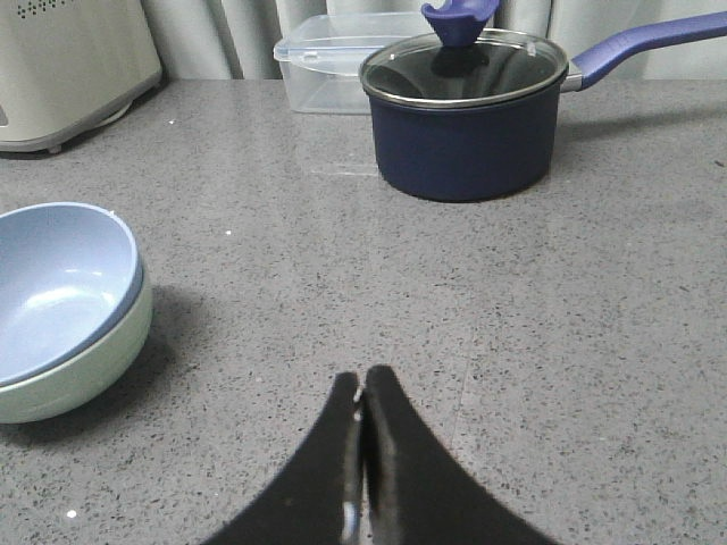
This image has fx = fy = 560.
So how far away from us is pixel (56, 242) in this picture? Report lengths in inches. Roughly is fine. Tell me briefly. The distance between the lens and pixel (56, 242) is 15 inches.
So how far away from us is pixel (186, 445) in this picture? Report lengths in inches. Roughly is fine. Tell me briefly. The distance between the lens and pixel (186, 445) is 12 inches.
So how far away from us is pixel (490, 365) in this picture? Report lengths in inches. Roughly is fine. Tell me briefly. The distance between the lens and pixel (490, 365) is 13 inches.
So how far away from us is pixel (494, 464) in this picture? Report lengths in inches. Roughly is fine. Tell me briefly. The distance between the lens and pixel (494, 464) is 11 inches.
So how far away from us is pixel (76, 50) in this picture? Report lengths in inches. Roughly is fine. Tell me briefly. The distance between the lens and pixel (76, 50) is 25 inches.
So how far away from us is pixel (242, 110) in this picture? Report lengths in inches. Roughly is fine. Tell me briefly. The distance between the lens and pixel (242, 110) is 27 inches.
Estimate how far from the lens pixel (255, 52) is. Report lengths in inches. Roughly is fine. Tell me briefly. Seen from the camera, pixel (255, 52) lies at a depth of 30 inches.
